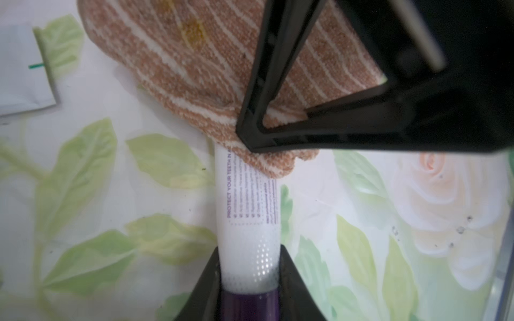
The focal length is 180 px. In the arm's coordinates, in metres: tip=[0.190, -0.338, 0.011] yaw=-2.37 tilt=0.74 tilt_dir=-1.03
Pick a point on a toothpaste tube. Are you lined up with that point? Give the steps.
Toothpaste tube: at (247, 199)
Spot straight below the gripper: (253, 258)
Error right in the picture ≈ -0.007 m
Error up in the picture ≈ 0.027 m
Picture right, in the arm's axes = (cos(yaw), sin(yaw)) = (cos(-2.37), sin(-2.37)) = (-0.717, -0.697)
Picture up, in the arm's axes = (-sin(yaw), cos(yaw)) = (0.697, -0.717)
Move = error right · picture right + error up · picture up = -0.007 · (-0.717, -0.697) + 0.027 · (0.697, -0.717) = (0.024, -0.014) m
Target = tip + move = (0.190, -0.338) + (0.024, -0.014) = (0.214, -0.352) m
Length of the move = √(0.024² + (-0.014)²) = 0.028 m
Lined up (within 0.02 m)? 0.028 ≥ 0.02, so no
